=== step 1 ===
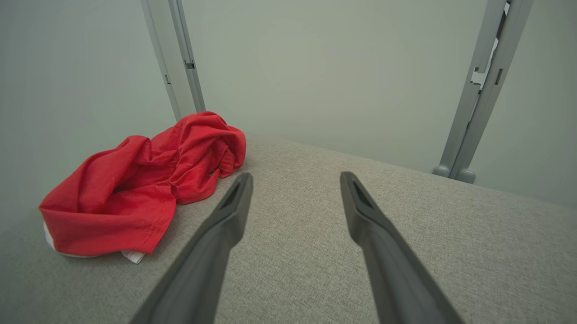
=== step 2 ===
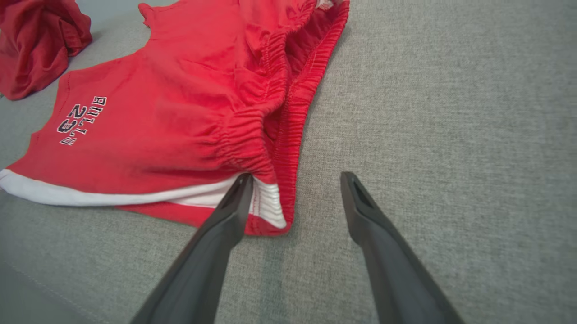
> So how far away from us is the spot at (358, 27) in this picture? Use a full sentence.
The estimated depth of the spot at (358, 27) from the camera is 6.8 in.
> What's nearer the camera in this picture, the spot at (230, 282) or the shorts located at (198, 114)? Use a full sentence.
Checking the spot at (230, 282) against the shorts located at (198, 114), the one with less depth is the spot at (230, 282).
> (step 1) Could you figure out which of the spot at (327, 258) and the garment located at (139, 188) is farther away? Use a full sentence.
For the spot at (327, 258) versus the garment located at (139, 188), the deeper object is the garment located at (139, 188).
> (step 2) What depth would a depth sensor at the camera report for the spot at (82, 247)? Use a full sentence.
The estimated depth of the spot at (82, 247) from the camera is 5.8 in.
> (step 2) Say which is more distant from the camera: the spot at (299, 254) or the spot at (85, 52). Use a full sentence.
When the spot at (299, 254) and the spot at (85, 52) are compared by camera distance, the farther is the spot at (85, 52).
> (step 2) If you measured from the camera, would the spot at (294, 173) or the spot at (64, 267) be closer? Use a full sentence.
Comparing the spot at (294, 173) and the spot at (64, 267), the smaller distance from the camera belongs to the spot at (294, 173).
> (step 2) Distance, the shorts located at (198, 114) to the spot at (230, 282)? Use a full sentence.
The shorts located at (198, 114) and the spot at (230, 282) are 3.9 in apart.
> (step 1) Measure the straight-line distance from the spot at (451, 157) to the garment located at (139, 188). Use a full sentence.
The Euclidean distance from the spot at (451, 157) to the garment located at (139, 188) measures 26.0 in.
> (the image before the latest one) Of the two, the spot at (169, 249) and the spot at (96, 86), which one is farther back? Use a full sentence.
Between the spot at (169, 249) and the spot at (96, 86), the object deeper in the scene is the spot at (96, 86).
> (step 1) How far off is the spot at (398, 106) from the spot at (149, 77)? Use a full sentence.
Measured point to point, the spot at (149, 77) and the spot at (398, 106) are 30.1 in apart.
